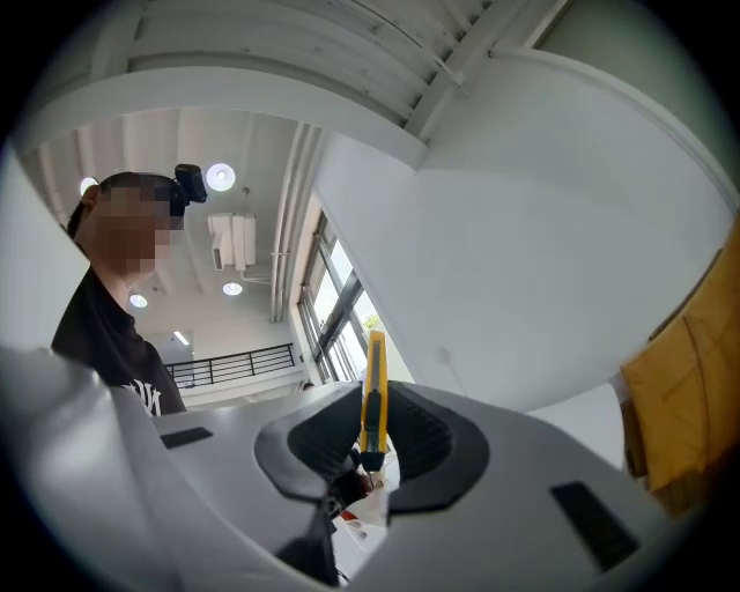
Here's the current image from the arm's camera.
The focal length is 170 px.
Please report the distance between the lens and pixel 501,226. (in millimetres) 796
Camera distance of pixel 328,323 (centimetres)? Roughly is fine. 355
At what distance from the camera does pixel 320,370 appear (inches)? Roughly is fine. 188
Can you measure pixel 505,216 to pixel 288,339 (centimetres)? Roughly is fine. 714
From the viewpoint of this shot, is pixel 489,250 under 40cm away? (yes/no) No
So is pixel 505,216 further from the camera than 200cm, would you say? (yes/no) No
